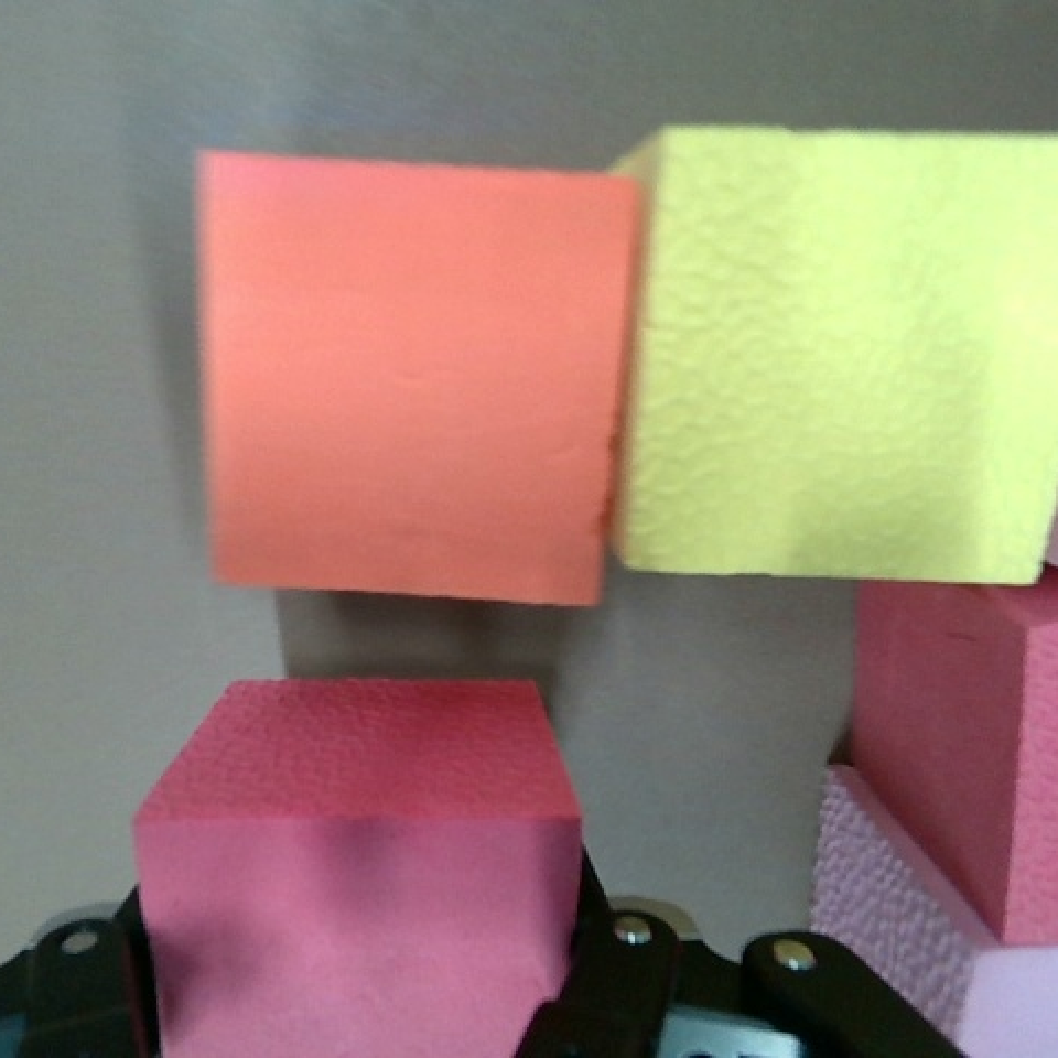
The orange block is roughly 5.6 cm across.
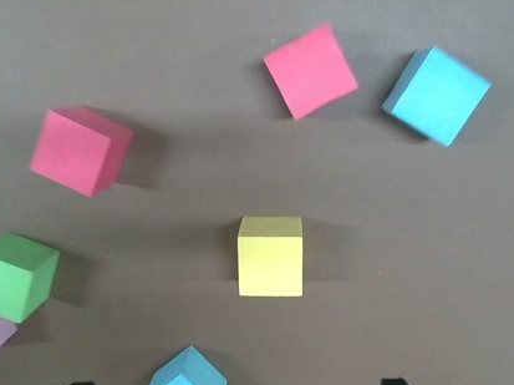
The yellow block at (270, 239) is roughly 5.8 cm across.
